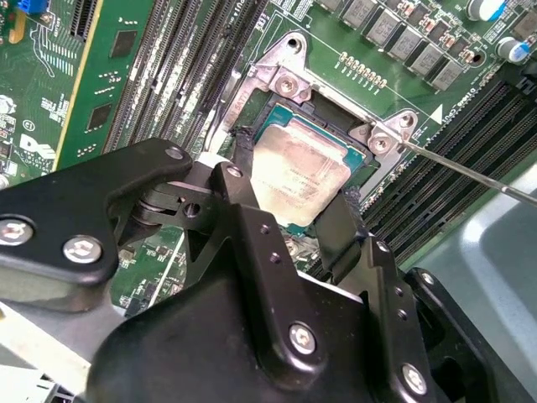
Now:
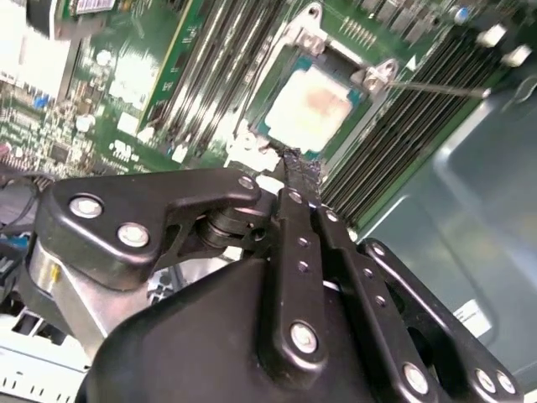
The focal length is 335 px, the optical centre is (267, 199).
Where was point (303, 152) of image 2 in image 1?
[284, 225]
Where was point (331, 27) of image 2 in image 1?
[322, 65]
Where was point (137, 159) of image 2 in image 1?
hidden
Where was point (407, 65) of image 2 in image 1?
[431, 117]
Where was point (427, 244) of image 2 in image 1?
hidden
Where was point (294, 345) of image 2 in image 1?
on the gripper
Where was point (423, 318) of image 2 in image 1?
on the gripper
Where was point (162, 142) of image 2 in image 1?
hidden
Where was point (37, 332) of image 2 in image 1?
out of view
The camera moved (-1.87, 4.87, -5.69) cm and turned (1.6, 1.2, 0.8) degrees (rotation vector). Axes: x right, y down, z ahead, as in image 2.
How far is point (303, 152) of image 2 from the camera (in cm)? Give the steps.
Match in image 1: (284, 225)
Lens distortion: small
With the camera's turn undone = (284, 225) rotated by (-1.6, -1.2, -0.8) degrees = (277, 234)
Shift in y = 234 - 152 = 82 px
Pixels from centre = 234 - 199 = 35 px
Depth = (focal length * move down - pixels from centre * move ahead) / shift = (335 * 4.87 - 35 * (-5.69)) / 82 = (1631.45 - (-199.15)) / 82 = 1830.6 / 82 = 22.3 cm
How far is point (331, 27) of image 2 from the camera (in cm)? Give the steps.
Match in image 1: (322, 65)
Lens distortion: small
With the camera's turn undone = (322, 65) rotated by (-1.6, -1.2, -0.8) degrees = (312, 75)
Shift in y = 75 - 27 = 48 px
Pixels from centre = 75 - 199 = -124 px
Depth = (focal length * move down - pixels from centre * move ahead) / shift = (335 * 4.87 - (-124) * (-5.69)) / 48 = (1631.45 - 705.56) / 48 = 925.89 / 48 = 19.3 cm
